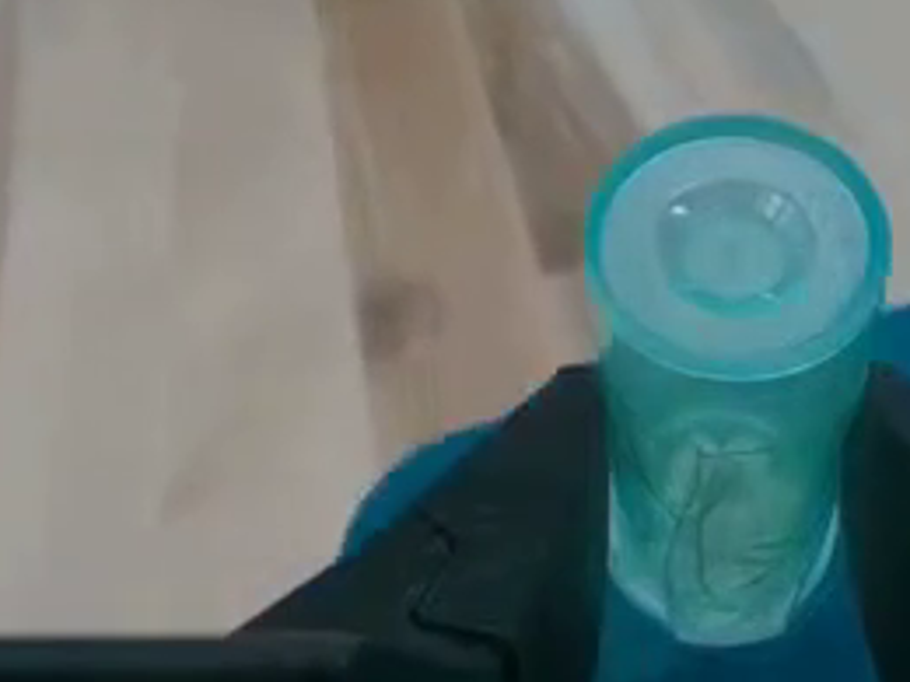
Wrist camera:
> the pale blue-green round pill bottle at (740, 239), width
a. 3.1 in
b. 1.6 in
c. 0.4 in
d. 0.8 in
d.
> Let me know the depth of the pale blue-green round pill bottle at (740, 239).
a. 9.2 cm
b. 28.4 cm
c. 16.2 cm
a.
